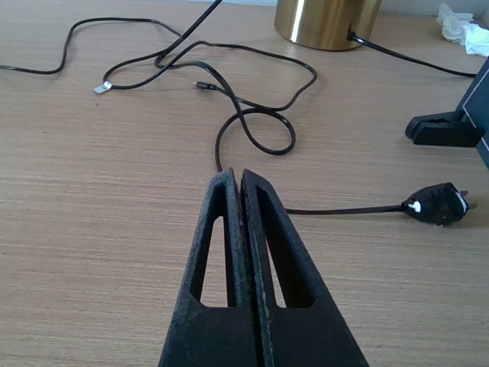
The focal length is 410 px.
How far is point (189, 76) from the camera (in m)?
0.448
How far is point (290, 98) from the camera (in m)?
0.432
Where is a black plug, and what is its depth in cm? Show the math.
Pixel: (438, 205)
Edge pixels: (414, 217), (466, 191)
Apparent span = sqrt((466 - 414)**2 + (217 - 191)**2) = 58 px
True span ~ 4.8 cm
Distance = focal length * true span / apparent span = 410 * 4.8 / 58 = 33.9 cm
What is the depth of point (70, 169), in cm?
34.7
